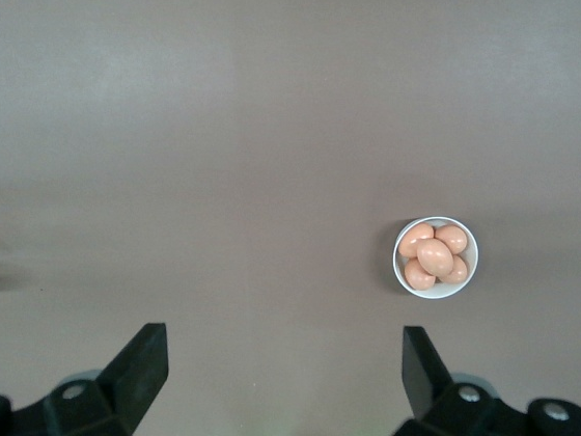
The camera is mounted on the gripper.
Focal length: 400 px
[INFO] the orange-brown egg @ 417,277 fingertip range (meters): 0.42
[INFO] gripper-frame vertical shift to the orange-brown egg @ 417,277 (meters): down by 0.11
